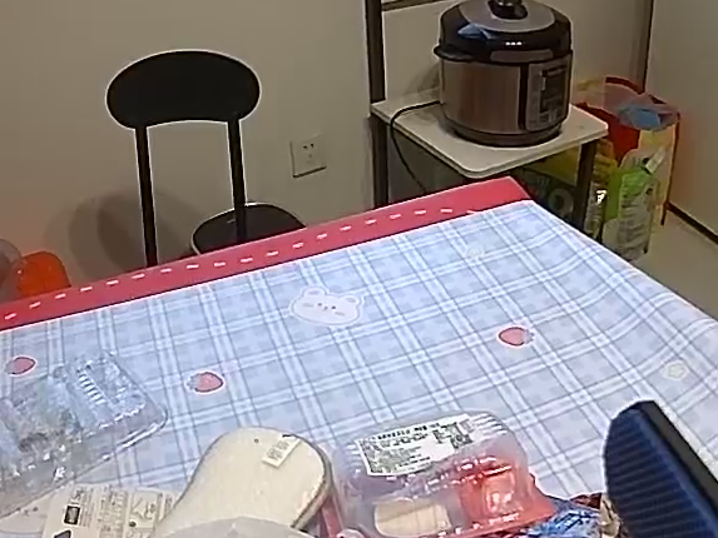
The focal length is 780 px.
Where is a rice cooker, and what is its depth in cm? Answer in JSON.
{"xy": [506, 69], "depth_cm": 143.4}
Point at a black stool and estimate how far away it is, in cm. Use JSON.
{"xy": [186, 86], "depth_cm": 121.9}
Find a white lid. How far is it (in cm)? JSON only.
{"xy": [262, 476], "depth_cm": 51.1}
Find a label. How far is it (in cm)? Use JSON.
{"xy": [435, 448], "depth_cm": 48.3}
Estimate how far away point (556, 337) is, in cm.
65.2
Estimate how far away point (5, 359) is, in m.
0.692
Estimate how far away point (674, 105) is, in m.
1.891
